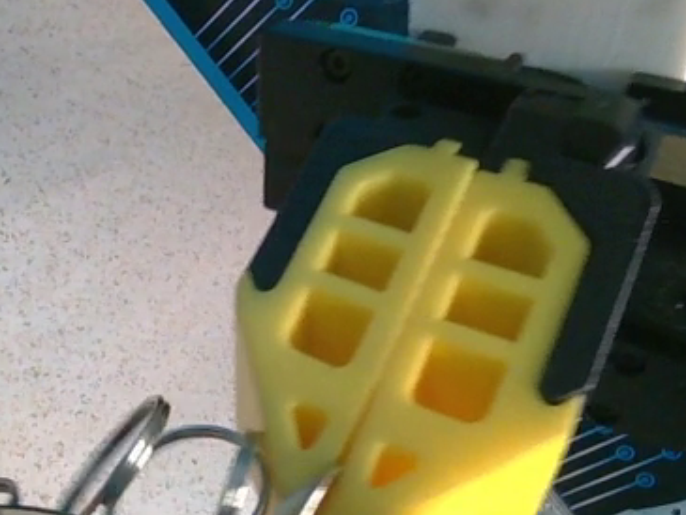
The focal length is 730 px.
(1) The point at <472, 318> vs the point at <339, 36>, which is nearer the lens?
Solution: The point at <472, 318>.
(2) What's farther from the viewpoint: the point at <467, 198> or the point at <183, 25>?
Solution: The point at <183, 25>.
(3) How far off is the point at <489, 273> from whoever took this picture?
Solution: 10.7 cm.
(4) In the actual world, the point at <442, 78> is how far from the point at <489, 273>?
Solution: 4.6 cm.
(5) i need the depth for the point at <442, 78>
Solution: 13.6 cm.
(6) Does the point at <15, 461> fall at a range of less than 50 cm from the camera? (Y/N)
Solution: Y.
